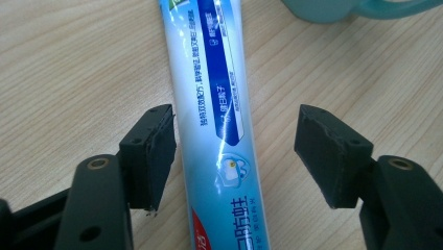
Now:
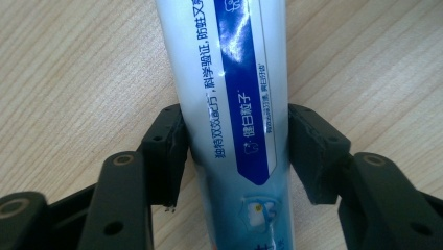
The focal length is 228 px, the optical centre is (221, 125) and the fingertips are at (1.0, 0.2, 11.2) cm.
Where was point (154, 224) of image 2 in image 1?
[133, 226]
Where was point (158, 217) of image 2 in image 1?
[138, 219]
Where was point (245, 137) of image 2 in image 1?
[221, 111]
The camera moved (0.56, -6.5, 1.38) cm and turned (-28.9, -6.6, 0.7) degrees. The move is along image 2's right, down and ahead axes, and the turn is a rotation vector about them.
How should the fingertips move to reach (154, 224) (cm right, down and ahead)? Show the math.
In image 1: (133, 226)
Lens distortion: small
With the camera's turn undone = (133, 226) rotated by (28.9, 6.6, -0.7) degrees = (169, 104)
Disparity in y = 104 − 224 = -120 px
Pixels from centre = 104 − 125 = -21 px
Depth = (focal length × move down − pixels from centre × move ahead) / disparity = (228 × (-6.5) − (-21) × 1.38) / (-120) = (-1482 − (-28.98)) / (-120) = -1453.02 / (-120) = 12.1 cm
Right of the camera = (x − centre x) × depth / focal length = (154 − 221) × 12.1 / 228 = -3.6 cm
Down from the camera = (y − centre y) × depth / focal length = (224 − 125) × 12.1 / 228 = 5.3 cm
From the fingertips = (right, down, depth) − fingertips = (-3.6, 5.3, 12.1) − (1.0, 0.2, 11.2) = (-4.6, 5.1, 0.9) cm
Between the fingers? no
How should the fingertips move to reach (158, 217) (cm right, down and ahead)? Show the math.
In image 1: (138, 219)
Lens distortion: small
With the camera's turn undone = (138, 219) rotated by (28.9, 6.6, -0.7) degrees = (172, 99)
Disparity in y = 99 − 217 = -118 px
Pixels from centre = 99 − 125 = -26 px
Depth = (focal length × move down − pixels from centre × move ahead) / disparity = (228 × (-6.5) − (-26) × 1.38) / (-118) = (-1482 − (-35.88)) / (-118) = -1446.12 / (-118) = 12.3 cm
Right of the camera = (x − centre x) × depth / focal length = (158 − 221) × 12.3 / 228 = -3.4 cm
Down from the camera = (y − centre y) × depth / focal length = (217 − 125) × 12.3 / 228 = 5.0 cm
From the fingertips = (right, down, depth) − fingertips = (-3.4, 5.0, 12.3) − (1.0, 0.2, 11.2) = (-4.4, 4.8, 1.1) cm
Between the fingers? no
